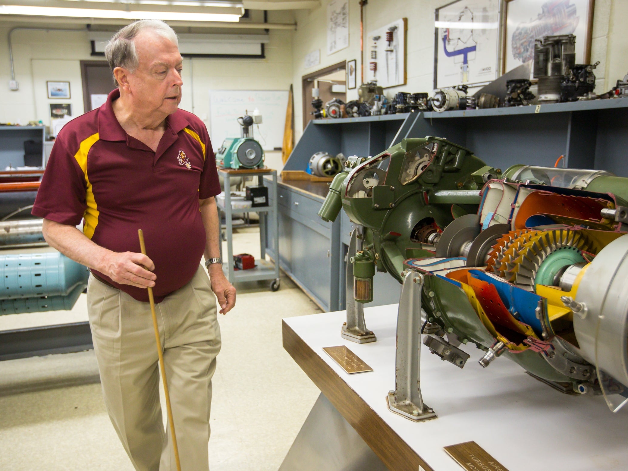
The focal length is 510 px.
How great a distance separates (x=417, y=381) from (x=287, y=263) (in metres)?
3.37

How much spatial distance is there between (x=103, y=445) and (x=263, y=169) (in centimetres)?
242

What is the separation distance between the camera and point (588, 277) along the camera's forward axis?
0.71 metres

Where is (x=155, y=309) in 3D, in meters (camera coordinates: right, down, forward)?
(-0.42, 0.20, 1.35)

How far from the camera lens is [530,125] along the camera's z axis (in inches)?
95.0

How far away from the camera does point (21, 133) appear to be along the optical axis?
22.2ft

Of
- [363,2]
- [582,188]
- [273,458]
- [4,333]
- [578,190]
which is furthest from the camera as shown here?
[363,2]

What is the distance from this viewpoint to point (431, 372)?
4.06 feet

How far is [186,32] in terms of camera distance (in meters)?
7.01

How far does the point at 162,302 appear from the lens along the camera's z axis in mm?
1394

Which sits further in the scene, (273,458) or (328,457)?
(273,458)

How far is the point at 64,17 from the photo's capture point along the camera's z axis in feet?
21.5

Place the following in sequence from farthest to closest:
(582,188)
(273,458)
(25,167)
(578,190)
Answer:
(25,167), (273,458), (582,188), (578,190)

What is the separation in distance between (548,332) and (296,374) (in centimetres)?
204

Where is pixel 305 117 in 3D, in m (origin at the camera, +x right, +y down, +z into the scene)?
(-0.11, -1.59, 6.82)

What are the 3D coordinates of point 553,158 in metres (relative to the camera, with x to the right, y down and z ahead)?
(1.08, -0.35, 2.28)

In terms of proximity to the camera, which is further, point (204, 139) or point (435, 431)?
point (204, 139)

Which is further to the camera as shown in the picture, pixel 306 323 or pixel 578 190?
pixel 306 323

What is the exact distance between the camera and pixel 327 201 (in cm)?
141

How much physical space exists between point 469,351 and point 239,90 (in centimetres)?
658

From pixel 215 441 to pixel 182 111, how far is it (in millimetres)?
1361

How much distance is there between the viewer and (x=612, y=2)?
2120 mm

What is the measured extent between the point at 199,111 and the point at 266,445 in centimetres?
593
